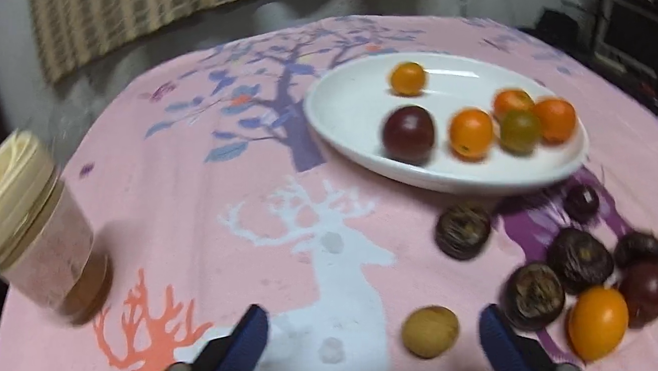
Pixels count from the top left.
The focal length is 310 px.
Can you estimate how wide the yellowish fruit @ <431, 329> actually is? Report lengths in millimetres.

The yellowish fruit @ <431, 329> has a width of 26 millimetres.

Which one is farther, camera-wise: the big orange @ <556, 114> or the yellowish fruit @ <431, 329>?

Out of the big orange @ <556, 114> and the yellowish fruit @ <431, 329>, the one further from the camera is the big orange.

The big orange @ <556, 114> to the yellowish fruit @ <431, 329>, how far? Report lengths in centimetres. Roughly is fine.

The distance of the big orange @ <556, 114> from the yellowish fruit @ <431, 329> is about 21 centimetres.

